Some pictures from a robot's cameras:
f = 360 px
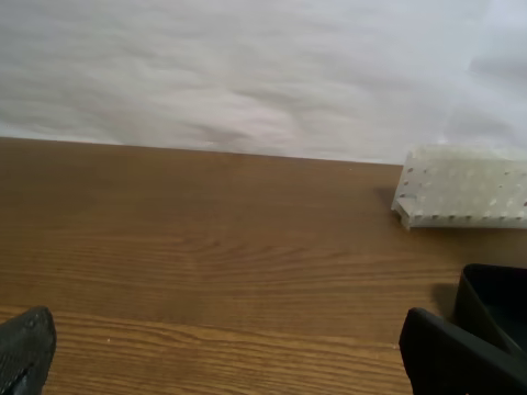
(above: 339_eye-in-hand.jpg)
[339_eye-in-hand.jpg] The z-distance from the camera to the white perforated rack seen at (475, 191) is four hundred twenty-four millimetres.
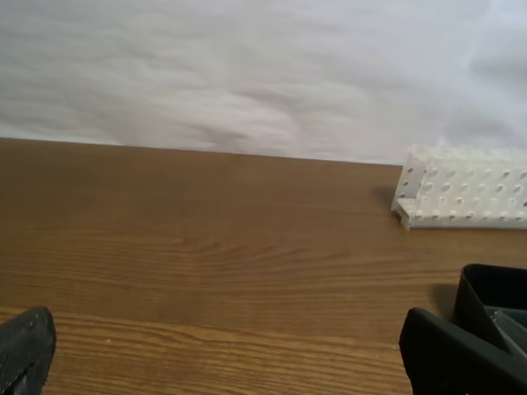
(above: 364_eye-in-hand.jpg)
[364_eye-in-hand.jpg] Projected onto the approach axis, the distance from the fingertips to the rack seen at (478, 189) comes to three hundred thirty-one millimetres.
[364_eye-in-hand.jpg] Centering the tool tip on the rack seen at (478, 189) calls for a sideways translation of two hundred eighty-two millimetres right.
